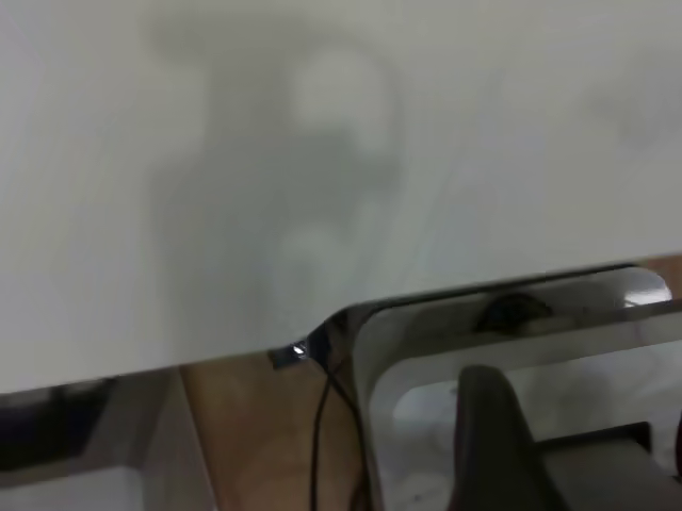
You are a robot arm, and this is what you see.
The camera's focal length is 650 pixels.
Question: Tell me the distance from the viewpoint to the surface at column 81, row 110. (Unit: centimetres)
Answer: The depth of the surface at column 81, row 110 is 41.2 centimetres.

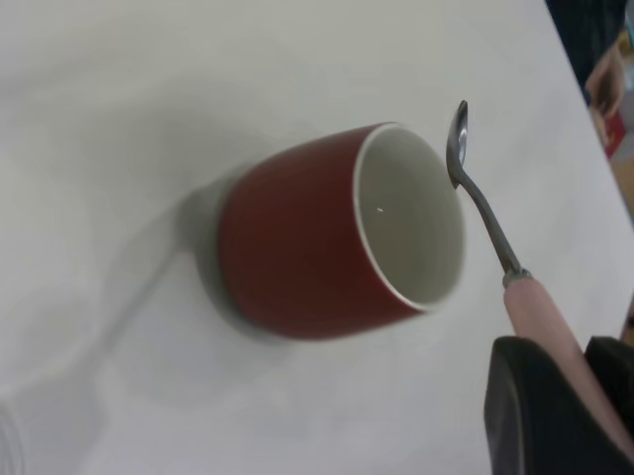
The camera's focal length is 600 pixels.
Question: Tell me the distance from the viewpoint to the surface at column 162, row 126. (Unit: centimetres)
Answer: The depth of the surface at column 162, row 126 is 28.2 centimetres.

